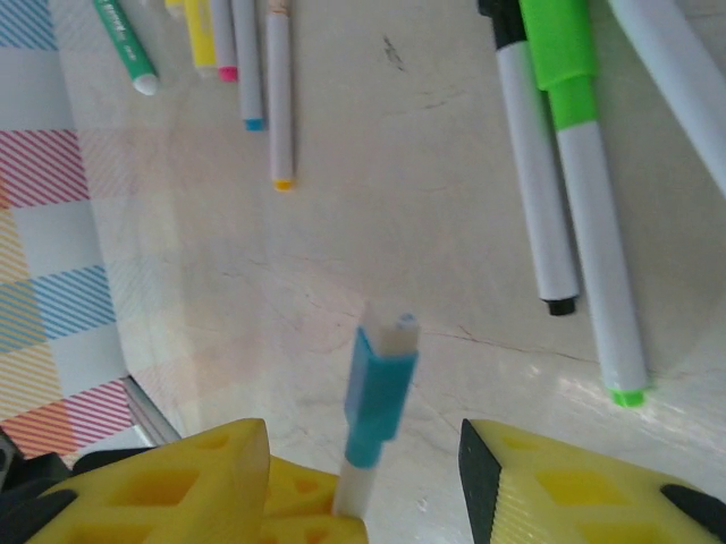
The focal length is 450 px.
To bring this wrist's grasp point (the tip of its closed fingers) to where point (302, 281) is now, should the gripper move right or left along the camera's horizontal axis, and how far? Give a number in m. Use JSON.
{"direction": "left", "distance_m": 0.030}

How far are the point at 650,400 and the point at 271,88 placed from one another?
182 mm

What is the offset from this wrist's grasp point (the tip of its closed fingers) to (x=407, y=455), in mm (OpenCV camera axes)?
(21, 46, 105)

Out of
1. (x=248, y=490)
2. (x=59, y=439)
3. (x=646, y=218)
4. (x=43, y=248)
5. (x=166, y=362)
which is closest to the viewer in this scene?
(x=248, y=490)

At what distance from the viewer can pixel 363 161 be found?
0.572 feet

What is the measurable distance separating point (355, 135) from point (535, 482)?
141 millimetres

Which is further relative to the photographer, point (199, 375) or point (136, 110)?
point (199, 375)

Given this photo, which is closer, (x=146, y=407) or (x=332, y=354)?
(x=332, y=354)

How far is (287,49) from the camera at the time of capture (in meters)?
0.190

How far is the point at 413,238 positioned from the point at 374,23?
0.076 metres

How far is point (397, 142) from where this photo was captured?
15.9 centimetres

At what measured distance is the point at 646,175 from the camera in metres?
0.105

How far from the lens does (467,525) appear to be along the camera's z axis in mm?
180

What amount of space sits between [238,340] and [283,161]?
14.6 cm

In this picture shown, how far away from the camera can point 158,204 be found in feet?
1.182

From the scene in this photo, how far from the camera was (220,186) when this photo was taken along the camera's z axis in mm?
270

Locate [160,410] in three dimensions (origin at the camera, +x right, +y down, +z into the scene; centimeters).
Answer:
(-23.3, 16.2, 52.3)

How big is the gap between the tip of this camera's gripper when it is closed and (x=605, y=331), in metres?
0.071

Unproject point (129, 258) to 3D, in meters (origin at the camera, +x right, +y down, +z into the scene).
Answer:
(-0.237, -0.015, 0.461)

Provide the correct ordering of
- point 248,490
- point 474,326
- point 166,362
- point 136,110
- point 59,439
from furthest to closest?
1. point 59,439
2. point 166,362
3. point 136,110
4. point 474,326
5. point 248,490

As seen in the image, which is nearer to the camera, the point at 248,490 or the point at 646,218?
the point at 248,490

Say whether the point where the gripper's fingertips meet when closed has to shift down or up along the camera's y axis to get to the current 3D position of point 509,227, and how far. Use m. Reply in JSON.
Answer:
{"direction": "up", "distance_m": 0.049}

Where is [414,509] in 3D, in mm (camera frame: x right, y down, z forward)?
(26, 108, 203)

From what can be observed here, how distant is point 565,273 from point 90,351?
65.2cm

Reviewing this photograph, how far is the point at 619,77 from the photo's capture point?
10.4 centimetres

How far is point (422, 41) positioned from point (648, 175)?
79 millimetres

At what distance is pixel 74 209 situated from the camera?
55.7 cm
